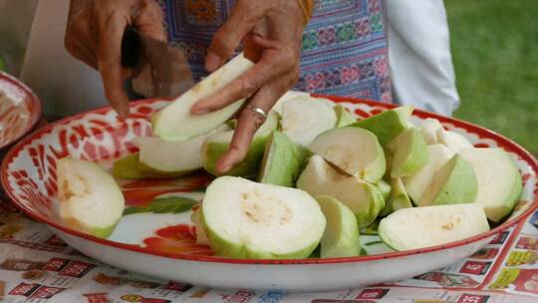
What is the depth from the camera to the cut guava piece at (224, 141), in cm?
128.6
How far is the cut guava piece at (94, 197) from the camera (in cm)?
122.9
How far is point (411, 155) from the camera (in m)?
1.223
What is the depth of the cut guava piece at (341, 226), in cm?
115.3
